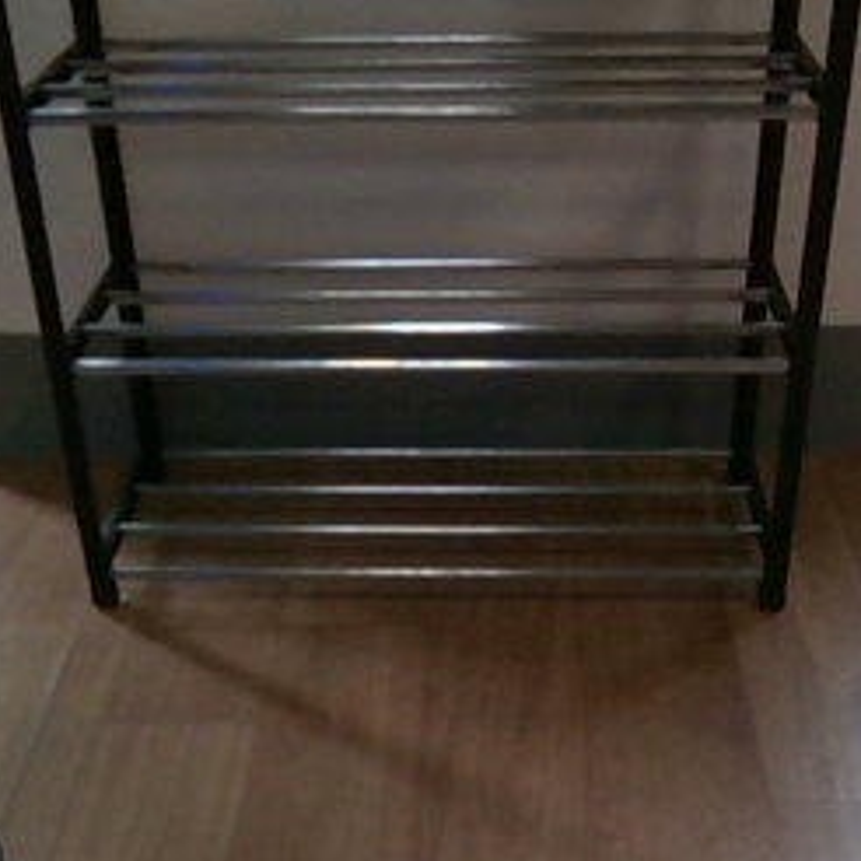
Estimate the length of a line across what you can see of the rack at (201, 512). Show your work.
Physical span ≈ 53.6 cm
Edges: (8, 162), (841, 162)
Span in pixels = 841 − 8 = 833 px
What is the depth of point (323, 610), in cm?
102.3
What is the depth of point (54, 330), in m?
0.97
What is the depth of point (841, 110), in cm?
86.2
